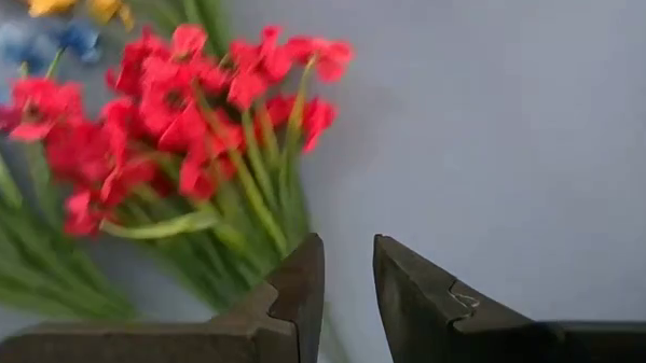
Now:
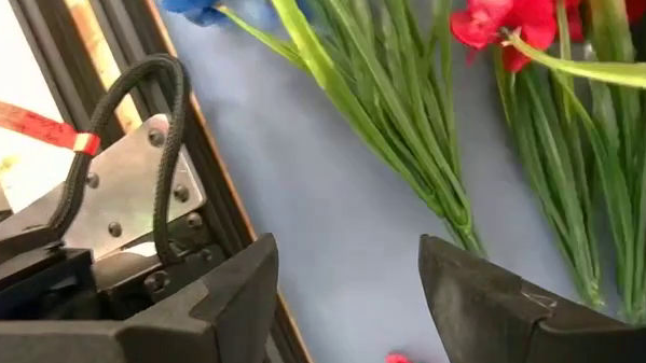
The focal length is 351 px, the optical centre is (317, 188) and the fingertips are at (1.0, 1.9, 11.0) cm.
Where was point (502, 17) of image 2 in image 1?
[96, 209]
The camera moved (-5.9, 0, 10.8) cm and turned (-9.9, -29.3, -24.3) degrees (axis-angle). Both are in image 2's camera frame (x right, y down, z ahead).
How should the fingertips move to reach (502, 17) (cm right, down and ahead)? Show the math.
Match in image 1: (96, 209)
Lens distortion: small
Corrected for the turn = (96, 209) rotated by (9.9, 29.3, 24.3) degrees = (314, 104)
Disparity in x = 314 - 502 = -188 px
Pixels from centre = 314 - 317 = -3 px
Depth = (focal length * move right - pixels from centre * move ahead) / disparity = (351 * (-5.9) - (-3) * 10.8) / (-188) = (-2070.9 - (-32.4)) / (-188) = -2038.5 / (-188) = 10.8 cm
Right of the camera = (x - centre x) * depth / focal length = (502 - 317) * 10.8 / 351 = 5.7 cm
Down from the camera = (y - centre y) * depth / focal length = (17 - 188) * 10.8 / 351 = -5.3 cm
From the fingertips = (right, down, depth) - fingertips = (5.7, -5.3, 10.8) - (1.0, 1.9, 11.0) = (4.7, -7.2, -0.2) cm
Is that point where the fingertips would close? no
